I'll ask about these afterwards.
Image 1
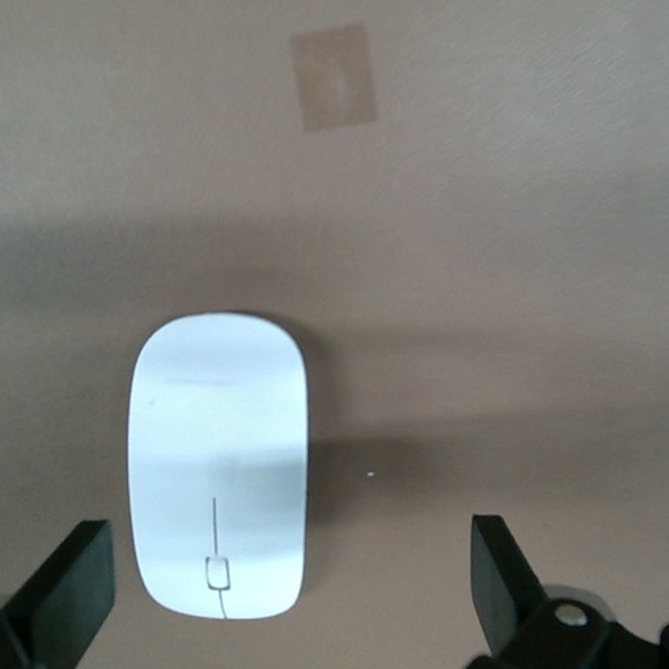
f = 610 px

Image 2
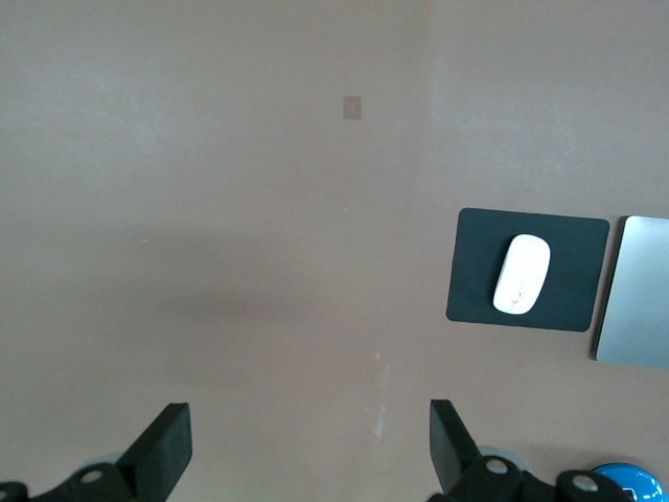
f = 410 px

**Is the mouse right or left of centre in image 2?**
right

